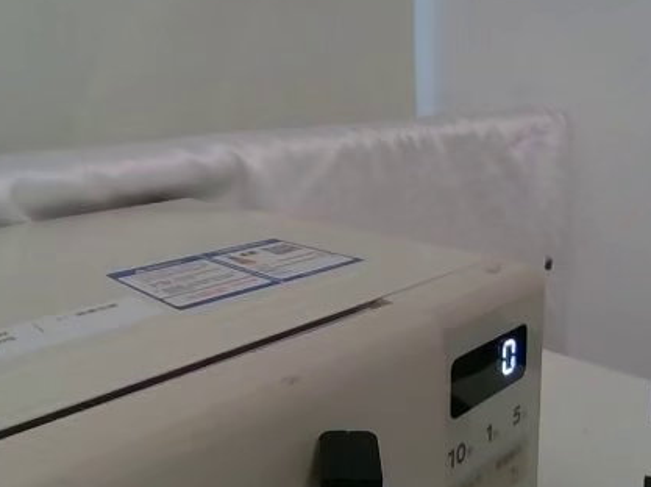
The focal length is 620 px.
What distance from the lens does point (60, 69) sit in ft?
1.724

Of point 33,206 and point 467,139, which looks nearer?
point 33,206

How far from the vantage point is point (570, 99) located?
0.856 m

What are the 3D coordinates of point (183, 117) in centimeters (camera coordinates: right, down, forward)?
(-14.6, -12.9, 62.8)

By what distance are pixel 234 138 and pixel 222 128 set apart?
6.06 inches

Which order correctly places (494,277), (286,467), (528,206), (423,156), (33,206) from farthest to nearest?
(528,206) → (423,156) → (33,206) → (494,277) → (286,467)

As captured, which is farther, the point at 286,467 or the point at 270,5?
the point at 270,5

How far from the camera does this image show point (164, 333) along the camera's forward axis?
196 millimetres

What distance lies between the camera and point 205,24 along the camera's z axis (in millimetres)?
631

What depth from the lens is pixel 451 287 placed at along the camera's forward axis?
0.237 m

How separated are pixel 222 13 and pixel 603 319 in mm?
661

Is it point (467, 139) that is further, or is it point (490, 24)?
point (490, 24)

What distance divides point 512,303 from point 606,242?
2.276ft

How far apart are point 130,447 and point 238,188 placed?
0.368 metres

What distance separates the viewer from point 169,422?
0.156 metres

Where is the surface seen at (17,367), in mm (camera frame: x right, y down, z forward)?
(-88, 36, 176)

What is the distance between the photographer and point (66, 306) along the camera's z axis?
222mm

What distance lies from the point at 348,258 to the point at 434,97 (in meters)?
0.749

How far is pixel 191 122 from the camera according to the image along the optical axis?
0.636 metres

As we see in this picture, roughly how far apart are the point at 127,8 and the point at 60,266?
14.44 inches

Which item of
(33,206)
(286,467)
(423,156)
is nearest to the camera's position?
(286,467)

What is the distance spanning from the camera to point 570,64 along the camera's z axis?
2.771 ft

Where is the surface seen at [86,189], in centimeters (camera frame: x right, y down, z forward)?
(-16.3, -3.7, 41.9)
